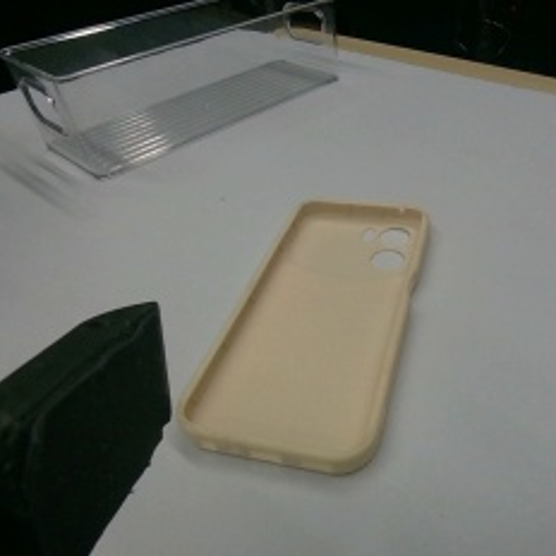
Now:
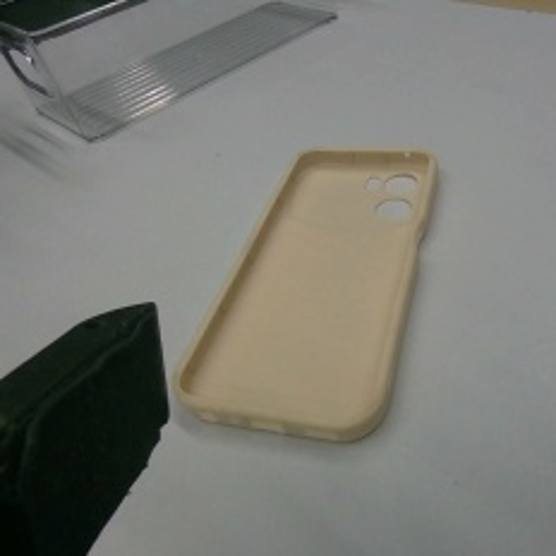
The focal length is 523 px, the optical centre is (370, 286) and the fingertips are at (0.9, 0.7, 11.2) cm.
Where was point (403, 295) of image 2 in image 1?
[396, 339]
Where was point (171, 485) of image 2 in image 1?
[168, 509]
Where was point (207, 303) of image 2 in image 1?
[210, 338]
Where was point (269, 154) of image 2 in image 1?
[271, 202]
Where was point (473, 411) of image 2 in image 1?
[460, 449]
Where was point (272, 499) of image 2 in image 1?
[267, 526]
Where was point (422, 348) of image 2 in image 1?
[413, 389]
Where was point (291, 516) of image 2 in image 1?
[285, 542]
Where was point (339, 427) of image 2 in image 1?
[334, 460]
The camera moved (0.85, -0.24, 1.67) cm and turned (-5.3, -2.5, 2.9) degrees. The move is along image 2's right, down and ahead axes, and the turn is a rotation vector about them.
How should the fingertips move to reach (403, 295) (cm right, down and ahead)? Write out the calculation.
Match in image 1: (396, 339)
Lens distortion: small
Without the rotation = (396, 339) rotated by (5.3, 2.5, -2.9) degrees = (420, 289)
Disparity in x = 420 - 403 = 17 px
Pixels from centre = 420 - 370 = 50 px
Depth = (focal length * move right - pixels from centre * move ahead) / disparity = (523 * 0.85 - 50 * 1.67) / 17 = (444.55 - 83.5) / 17 = 361.05 / 17 = 21.2 cm
Right of the camera = (x - centre x) * depth / focal length = (403 - 370) * 21.2 / 523 = 1.3 cm
Down from the camera = (y - centre y) * depth / focal length = (295 - 286) * 21.2 / 523 = 0.4 cm
Offset = (right, down, depth) - fingertips = (1.3, 0.4, 21.2) - (0.9, 0.7, 11.2) = (0.4, -0.3, 10.0) cm
Between the fingers? no
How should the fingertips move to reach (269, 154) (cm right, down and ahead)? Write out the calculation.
Match in image 1: (271, 202)
Lens distortion: small
Without the rotation = (271, 202) rotated by (5.3, 2.5, -2.9) degrees = (287, 157)
Disparity in x = 287 - 269 = 18 px
Pixels from centre = 287 - 370 = -83 px
Depth = (focal length * move right - pixels from centre * move ahead) / disparity = (523 * 0.85 - (-83) * 1.67) / 18 = (444.55 - (-138.61)) / 18 = 583.16 / 18 = 32.4 cm
Right of the camera = (x - centre x) * depth / focal length = (269 - 370) * 32.4 / 523 = -6.3 cm
Down from the camera = (y - centre y) * depth / focal length = (154 - 286) * 32.4 / 523 = -8.2 cm
Offset = (right, down, depth) - fingertips = (-6.3, -8.2, 32.4) - (0.9, 0.7, 11.2) = (-7.2, -8.9, 21.2) cm
Between the fingers? no
